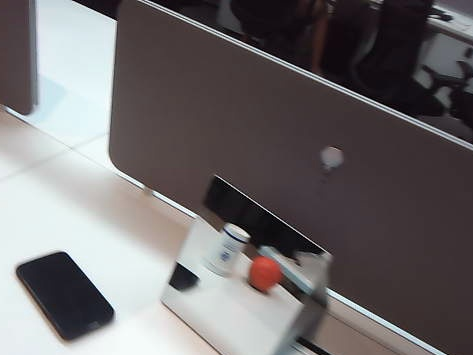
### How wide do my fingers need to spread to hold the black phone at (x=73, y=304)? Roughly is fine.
Around 8 cm, I'd say.

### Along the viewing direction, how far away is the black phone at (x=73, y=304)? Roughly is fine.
It's roughly 66 cm from the lens.

